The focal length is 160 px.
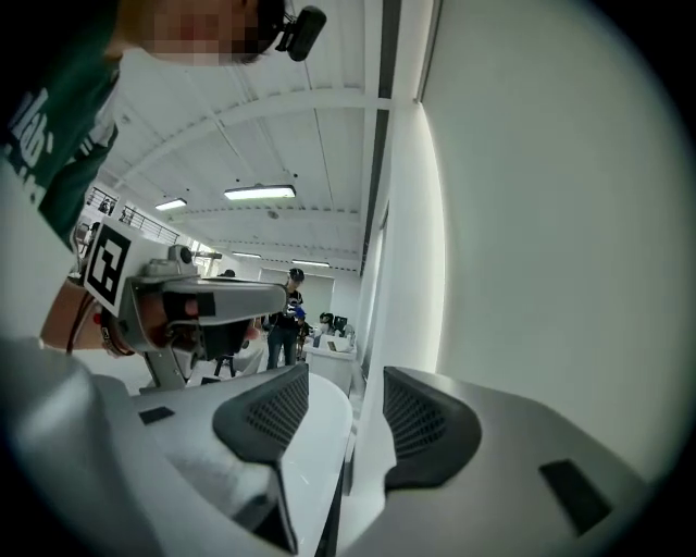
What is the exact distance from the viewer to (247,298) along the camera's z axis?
0.415 feet

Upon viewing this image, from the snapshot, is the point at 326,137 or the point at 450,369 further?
the point at 326,137

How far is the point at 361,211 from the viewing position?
2262 mm

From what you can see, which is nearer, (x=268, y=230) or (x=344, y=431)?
(x=344, y=431)

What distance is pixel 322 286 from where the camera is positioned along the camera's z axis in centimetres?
478.7

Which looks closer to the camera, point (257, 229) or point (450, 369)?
point (450, 369)

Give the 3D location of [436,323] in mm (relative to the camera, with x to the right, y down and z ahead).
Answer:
(262, 120, 449)

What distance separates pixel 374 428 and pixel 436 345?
0.319 m

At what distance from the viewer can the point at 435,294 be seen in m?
0.467

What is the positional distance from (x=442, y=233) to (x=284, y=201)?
2.702m

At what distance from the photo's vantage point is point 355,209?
8.200 feet

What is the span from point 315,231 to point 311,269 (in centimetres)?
164.3

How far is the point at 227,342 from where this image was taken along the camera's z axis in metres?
0.152

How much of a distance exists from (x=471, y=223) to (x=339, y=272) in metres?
4.456

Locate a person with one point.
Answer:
(291, 317)

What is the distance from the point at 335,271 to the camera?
475.5 centimetres

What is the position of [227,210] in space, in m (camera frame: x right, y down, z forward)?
(-2.464, -1.485, 2.750)

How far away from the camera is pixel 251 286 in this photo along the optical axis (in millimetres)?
130
